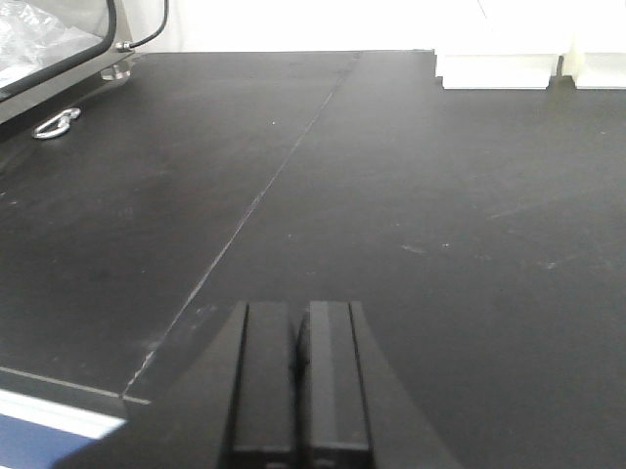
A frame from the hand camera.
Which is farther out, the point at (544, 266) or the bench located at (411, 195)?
the bench located at (411, 195)
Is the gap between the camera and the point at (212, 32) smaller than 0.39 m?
no
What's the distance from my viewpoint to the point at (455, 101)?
62.6 cm
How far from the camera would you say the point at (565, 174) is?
44.0 cm
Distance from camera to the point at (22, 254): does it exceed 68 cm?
no
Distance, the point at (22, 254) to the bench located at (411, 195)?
34.3 cm
